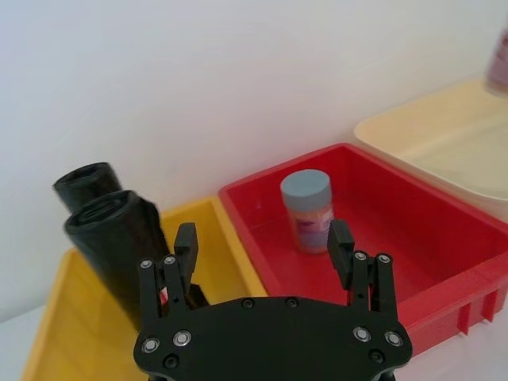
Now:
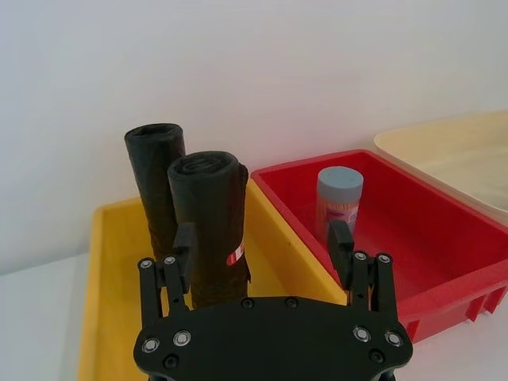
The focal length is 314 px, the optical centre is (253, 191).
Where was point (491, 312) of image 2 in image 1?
[490, 320]
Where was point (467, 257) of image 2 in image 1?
[459, 255]
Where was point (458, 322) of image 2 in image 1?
[449, 337]
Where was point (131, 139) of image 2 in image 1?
[58, 187]
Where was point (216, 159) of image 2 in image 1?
[117, 200]
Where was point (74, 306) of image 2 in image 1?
hidden
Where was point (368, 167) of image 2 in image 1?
[349, 163]
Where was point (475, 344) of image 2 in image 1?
[469, 365]
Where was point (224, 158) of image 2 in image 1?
[126, 197]
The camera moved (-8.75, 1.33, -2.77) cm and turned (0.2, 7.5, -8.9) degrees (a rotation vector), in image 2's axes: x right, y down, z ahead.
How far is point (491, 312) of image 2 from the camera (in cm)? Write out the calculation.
In image 1: (490, 320)
Lens distortion: small
Without the rotation = (490, 320) rotated by (-0.2, -7.5, 8.9) degrees = (411, 340)
Shift in x = 411 − 491 = -80 px
Pixels from centre = 411 − 253 = 158 px
Depth = (focal length × move right − pixels from centre × move ahead) / shift = (314 × (-8.75) − 158 × (-2.77)) / (-80) = (-2747.5 − (-437.66)) / (-80) = -2309.84 / (-80) = 28.9 cm
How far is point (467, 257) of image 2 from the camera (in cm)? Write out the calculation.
In image 1: (459, 255)
Lens distortion: small
Without the rotation = (459, 255) rotated by (-0.2, -7.5, 8.9) degrees = (394, 278)
Shift in x = 394 − 467 = -73 px
Pixels from centre = 394 − 253 = 141 px
Depth = (focal length × move right − pixels from centre × move ahead) / shift = (314 × (-8.75) − 141 × (-2.77)) / (-73) = (-2747.5 − (-390.57)) / (-73) = -2356.93 / (-73) = 32.3 cm
